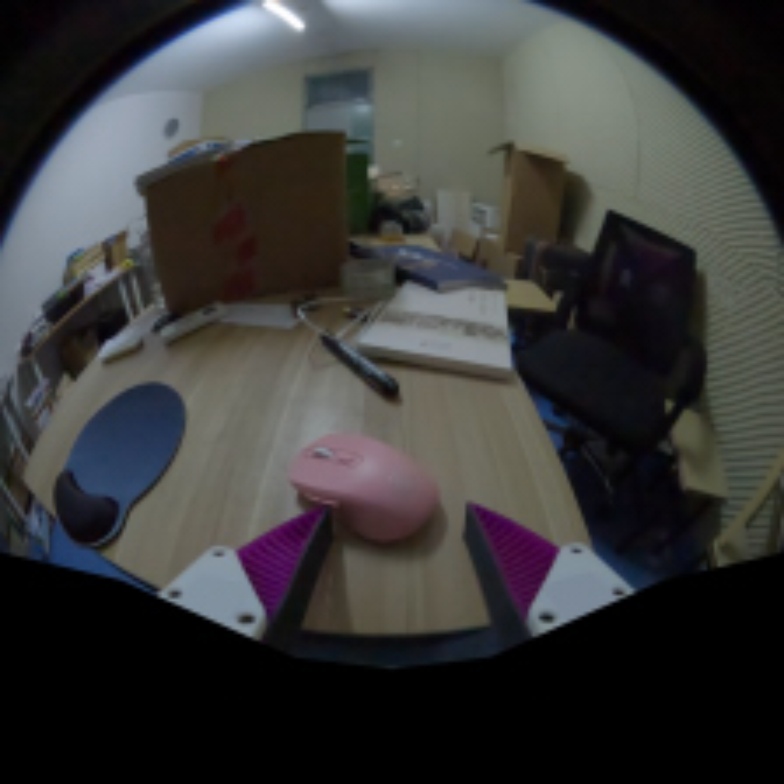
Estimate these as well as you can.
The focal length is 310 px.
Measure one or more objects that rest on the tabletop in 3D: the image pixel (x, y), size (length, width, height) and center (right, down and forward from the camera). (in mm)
1. pink computer mouse: [383, 495]; [100, 56, 34]; [-21, 66, 203] mm

